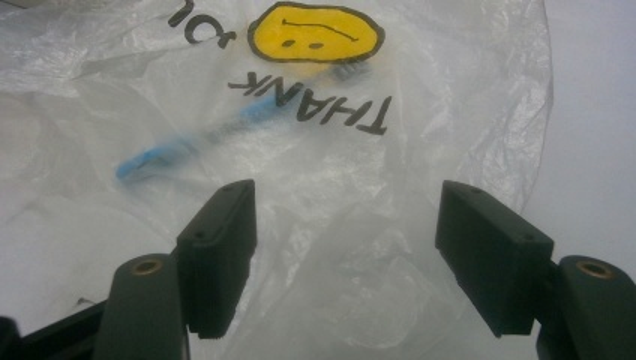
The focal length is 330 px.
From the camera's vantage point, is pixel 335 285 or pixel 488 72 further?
pixel 488 72

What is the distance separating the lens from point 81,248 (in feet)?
0.582

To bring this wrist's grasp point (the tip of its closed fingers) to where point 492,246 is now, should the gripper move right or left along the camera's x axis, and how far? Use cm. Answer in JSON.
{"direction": "right", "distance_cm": 3.3}

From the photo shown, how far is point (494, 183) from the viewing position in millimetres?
193

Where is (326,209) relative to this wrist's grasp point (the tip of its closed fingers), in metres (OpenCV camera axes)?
(-0.004, 0.008, 0.075)

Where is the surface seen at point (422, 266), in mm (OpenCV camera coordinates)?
(54, 43, 166)

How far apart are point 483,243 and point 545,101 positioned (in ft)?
0.671

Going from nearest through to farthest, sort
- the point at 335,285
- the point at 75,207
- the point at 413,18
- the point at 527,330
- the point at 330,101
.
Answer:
the point at 527,330, the point at 335,285, the point at 75,207, the point at 330,101, the point at 413,18

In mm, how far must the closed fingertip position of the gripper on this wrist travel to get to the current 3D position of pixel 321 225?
71

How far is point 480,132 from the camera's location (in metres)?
0.215

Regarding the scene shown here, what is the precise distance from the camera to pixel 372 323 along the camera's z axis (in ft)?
0.498

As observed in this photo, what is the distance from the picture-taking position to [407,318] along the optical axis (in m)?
0.152

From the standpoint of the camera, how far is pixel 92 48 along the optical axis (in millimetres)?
285

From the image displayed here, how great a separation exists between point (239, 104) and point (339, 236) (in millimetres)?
126

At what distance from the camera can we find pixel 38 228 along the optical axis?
0.607 ft

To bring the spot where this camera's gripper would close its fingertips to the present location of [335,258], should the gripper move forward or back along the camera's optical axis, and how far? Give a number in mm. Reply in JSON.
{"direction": "forward", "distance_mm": 58}

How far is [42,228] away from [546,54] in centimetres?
36.1

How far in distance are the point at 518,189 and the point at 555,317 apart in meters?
0.145

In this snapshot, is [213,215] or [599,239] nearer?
[213,215]

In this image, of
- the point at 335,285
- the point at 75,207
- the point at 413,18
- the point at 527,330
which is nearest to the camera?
the point at 527,330

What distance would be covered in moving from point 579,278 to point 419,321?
100 millimetres

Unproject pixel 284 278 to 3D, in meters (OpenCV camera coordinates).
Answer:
(-0.016, 0.049, 0.165)

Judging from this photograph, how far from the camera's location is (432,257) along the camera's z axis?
0.554 ft

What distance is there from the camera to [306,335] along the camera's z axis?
0.491 ft

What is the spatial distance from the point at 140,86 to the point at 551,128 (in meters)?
0.300

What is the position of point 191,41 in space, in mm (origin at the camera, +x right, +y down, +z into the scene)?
(-111, -124, 286)

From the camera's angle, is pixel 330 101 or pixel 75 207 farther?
pixel 330 101
